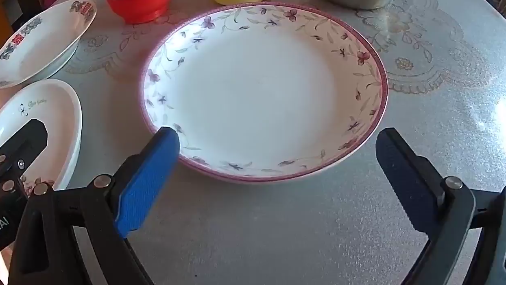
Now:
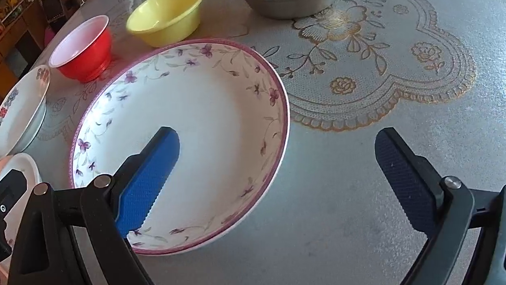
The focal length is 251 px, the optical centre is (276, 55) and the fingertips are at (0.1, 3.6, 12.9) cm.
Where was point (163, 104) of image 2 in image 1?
[246, 52]
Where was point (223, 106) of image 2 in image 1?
[311, 61]
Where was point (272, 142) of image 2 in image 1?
[366, 91]
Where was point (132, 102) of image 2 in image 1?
[208, 46]
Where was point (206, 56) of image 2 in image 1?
[290, 19]
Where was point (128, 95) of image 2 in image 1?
[203, 39]
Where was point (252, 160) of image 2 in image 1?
[350, 104]
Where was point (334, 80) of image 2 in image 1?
[397, 58]
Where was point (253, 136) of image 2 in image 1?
[345, 86]
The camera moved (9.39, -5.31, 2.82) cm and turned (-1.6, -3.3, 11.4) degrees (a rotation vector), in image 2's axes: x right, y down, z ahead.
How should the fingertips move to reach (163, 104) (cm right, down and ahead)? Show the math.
Match in image 1: (246, 52)
Lens distortion: too large to triangulate
Depth by eye ≈ 22.3 cm
Right of the camera ≈ -11.0 cm
Down from the camera ≈ 4.7 cm
Offset = (right, down, depth) - fingertips = (-11.0, 4.7, 22.3) - (0.1, 3.6, 12.9) = (-11.1, 1.1, 9.4) cm
Between the fingers? no
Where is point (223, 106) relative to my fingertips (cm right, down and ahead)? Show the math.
Match in image 1: (311, 61)
Lens distortion: small
Corrected for the turn = (311, 61) rotated by (1.6, 3.3, -11.4) degrees = (326, 46)
Parallax in x = 326 - 223 = 103 px
Pixels from centre = 326 - 276 = 50 px
Depth = (focal length · move right - pixels from centre · move ahead) / parallax = (251 · 9.39 - 50 · 2.82) / 103 = (2356.89 - 141) / 103 = 2215.89 / 103 = 21.5 cm
Right of the camera ≈ -4.7 cm
Down from the camera ≈ 4.5 cm
Offset = (right, down, depth) - fingertips = (-4.7, 4.5, 21.5) - (0.1, 3.6, 12.9) = (-4.8, 0.9, 8.6) cm
Between the fingers? no
